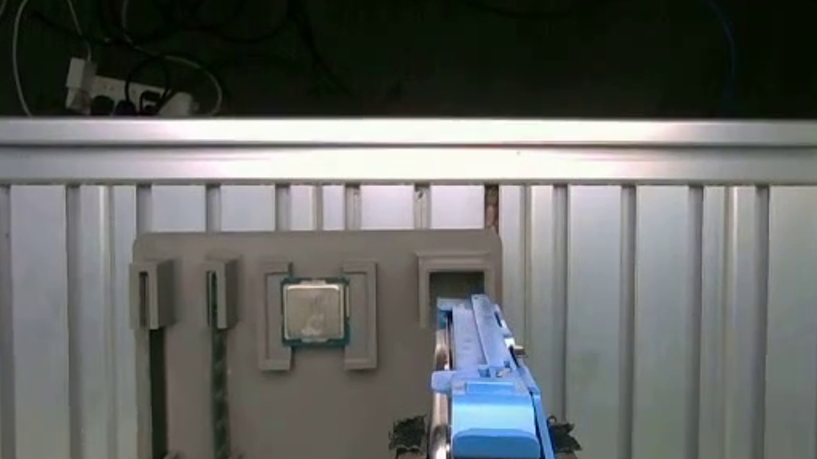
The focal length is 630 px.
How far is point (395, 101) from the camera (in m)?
1.172
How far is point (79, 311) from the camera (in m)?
0.358
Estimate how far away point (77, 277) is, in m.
0.358
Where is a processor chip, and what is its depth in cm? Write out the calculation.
Location: (314, 301)
Endpoints: (283, 312), (347, 312)
Size in pixels = 347 - 283 = 64 px
Real size ~ 3.5 cm
Distance from the camera = focal length * real size / size in pixels = 630 * 3.5 / 64 = 34.5 cm
